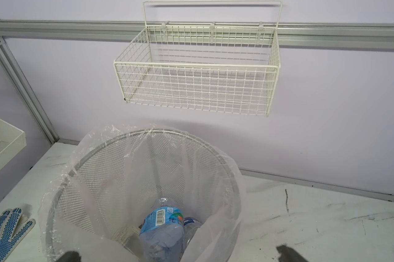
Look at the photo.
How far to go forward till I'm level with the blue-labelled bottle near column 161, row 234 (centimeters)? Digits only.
21.3
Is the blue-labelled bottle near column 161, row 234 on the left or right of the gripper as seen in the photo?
left
